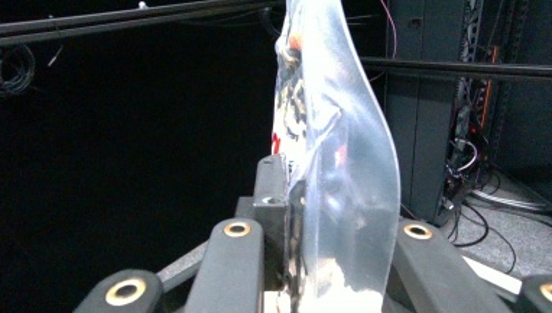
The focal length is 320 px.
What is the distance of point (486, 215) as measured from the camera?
1.393 metres

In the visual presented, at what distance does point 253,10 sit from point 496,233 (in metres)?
1.288

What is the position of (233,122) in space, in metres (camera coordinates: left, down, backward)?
(0.148, -0.118, -1.094)

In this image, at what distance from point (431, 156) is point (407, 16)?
20.89 inches

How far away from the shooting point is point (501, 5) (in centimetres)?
128.6

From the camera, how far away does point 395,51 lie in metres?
1.192

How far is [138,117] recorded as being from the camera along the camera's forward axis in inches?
35.05

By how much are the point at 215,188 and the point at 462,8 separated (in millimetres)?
1007

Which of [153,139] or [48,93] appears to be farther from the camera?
[153,139]

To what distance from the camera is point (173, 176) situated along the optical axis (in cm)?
100.2

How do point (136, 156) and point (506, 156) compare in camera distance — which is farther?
point (506, 156)

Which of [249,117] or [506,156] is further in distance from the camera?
[506,156]

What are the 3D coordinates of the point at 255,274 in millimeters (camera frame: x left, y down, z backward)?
(4, 22, -59)

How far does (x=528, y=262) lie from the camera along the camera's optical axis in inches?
44.88

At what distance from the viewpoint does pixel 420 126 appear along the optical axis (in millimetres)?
1218

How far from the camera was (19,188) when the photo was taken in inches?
29.63

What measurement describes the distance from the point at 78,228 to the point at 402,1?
1.263 m
